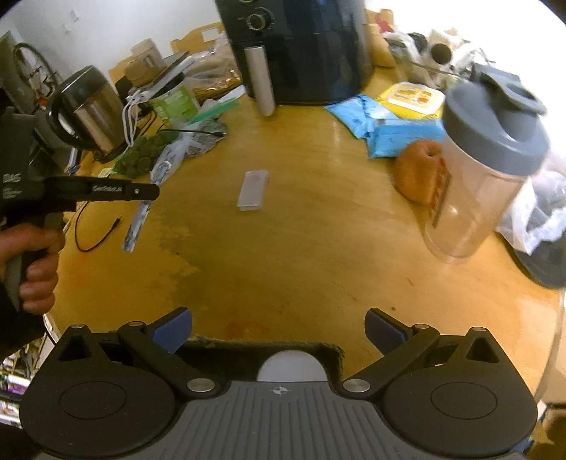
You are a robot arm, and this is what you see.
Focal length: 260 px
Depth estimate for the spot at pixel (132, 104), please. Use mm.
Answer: Looks like 410 mm.
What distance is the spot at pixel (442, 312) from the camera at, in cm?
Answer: Roughly 22.9 cm.
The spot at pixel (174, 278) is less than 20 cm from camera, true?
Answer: No.
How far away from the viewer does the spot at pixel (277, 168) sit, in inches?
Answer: That's 15.0 in.
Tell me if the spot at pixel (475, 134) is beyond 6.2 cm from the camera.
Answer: Yes.
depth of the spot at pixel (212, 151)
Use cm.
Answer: 45.0 cm, roughly.
